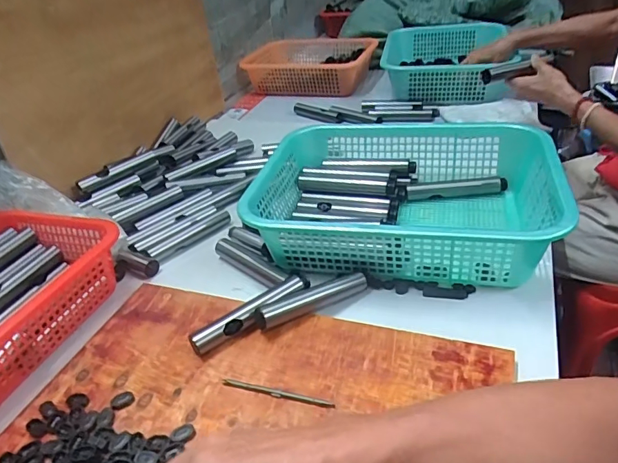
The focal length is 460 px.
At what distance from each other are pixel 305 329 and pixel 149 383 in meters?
0.172

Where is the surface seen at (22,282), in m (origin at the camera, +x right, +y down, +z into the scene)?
(-0.369, 0.066, 0.596)

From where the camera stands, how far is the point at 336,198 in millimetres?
708

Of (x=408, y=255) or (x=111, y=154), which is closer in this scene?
(x=408, y=255)

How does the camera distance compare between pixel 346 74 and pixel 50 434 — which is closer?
pixel 50 434

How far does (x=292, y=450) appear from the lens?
0.322 m

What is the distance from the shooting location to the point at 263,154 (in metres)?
0.889

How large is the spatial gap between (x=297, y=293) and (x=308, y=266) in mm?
73

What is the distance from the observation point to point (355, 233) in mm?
521

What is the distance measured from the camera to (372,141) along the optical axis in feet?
2.457

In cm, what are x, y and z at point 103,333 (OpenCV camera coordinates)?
(-24.4, 12.1, 55.0)

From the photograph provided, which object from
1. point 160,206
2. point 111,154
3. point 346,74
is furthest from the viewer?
point 346,74

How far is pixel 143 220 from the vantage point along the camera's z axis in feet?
2.391

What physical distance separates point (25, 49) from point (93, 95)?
0.438 ft

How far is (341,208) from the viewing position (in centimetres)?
68.9

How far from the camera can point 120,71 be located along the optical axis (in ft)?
2.805

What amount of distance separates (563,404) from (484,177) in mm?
440

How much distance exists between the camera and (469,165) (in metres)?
0.723

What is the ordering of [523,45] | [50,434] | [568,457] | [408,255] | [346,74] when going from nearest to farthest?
1. [568,457]
2. [50,434]
3. [408,255]
4. [523,45]
5. [346,74]

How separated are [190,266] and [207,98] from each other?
59.9cm

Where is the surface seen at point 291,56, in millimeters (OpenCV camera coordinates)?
(-53, -529, 1397)

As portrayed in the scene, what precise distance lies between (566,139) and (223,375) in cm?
104.7

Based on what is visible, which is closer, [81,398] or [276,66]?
[81,398]
